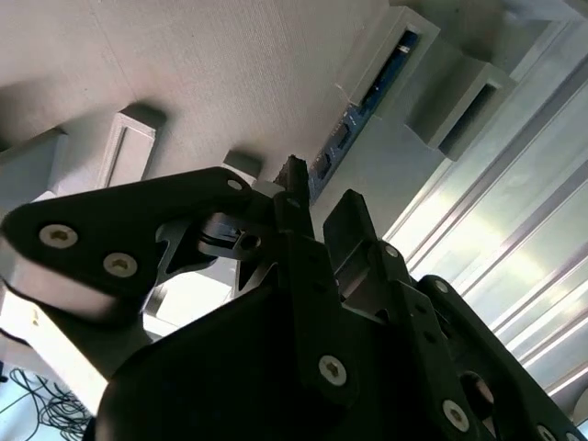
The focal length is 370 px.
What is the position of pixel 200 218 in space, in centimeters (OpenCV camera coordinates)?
(-2.6, 0.0, 10.2)

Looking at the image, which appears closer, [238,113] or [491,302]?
[238,113]

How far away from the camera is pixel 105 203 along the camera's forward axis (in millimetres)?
84

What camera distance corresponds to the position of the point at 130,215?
84 millimetres

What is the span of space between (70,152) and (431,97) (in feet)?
0.536

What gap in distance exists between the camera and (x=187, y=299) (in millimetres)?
223

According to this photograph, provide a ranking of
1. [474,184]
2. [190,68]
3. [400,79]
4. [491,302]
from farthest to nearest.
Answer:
[491,302]
[474,184]
[190,68]
[400,79]

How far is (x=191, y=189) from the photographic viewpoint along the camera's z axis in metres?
0.104

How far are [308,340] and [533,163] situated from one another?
162 mm

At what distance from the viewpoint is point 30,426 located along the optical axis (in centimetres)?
148.2

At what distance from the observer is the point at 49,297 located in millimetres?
67

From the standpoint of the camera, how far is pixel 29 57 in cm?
14.7

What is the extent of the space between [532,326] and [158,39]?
26.4 cm

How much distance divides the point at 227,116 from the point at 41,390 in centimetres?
172.8

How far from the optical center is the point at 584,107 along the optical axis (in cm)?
16.0

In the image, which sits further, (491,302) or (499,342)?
(491,302)

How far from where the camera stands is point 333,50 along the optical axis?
0.145 m

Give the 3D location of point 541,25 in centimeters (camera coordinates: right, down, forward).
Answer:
(9.8, -7.6, 14.2)

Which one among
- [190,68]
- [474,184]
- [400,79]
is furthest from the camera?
[474,184]

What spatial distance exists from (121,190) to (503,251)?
0.196 meters

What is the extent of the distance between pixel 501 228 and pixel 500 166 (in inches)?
1.46

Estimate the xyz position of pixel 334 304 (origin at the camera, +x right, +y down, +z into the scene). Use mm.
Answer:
(10, 20, 83)

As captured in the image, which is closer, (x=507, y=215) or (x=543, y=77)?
(x=543, y=77)
